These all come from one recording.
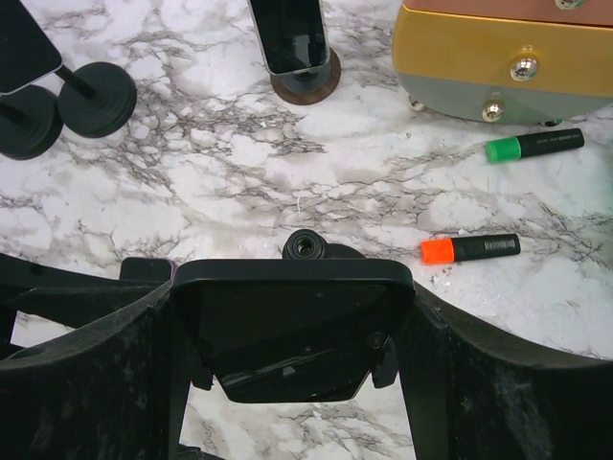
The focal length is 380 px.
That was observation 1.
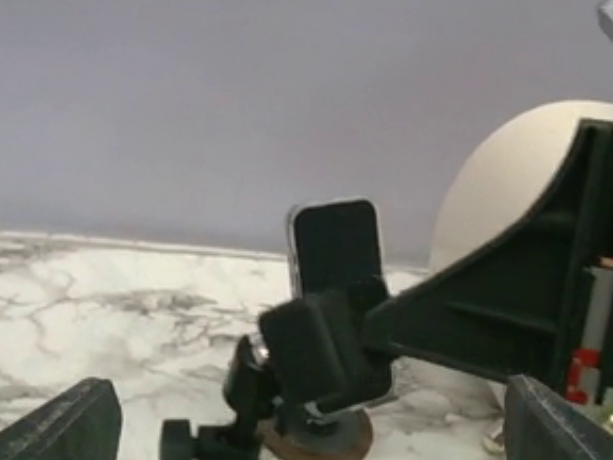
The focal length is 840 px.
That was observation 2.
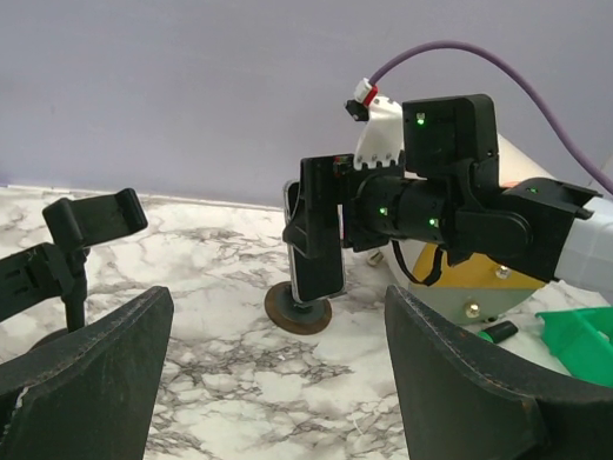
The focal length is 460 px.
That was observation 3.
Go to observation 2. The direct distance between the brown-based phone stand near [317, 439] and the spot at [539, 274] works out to 14 in.
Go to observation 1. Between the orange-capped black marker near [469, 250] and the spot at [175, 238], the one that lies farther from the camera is the spot at [175, 238].
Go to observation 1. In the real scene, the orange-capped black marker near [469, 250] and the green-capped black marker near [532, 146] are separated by 6 in, point to point.
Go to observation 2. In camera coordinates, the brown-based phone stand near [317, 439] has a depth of 25 in.
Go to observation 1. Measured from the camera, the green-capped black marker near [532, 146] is 17 in away.
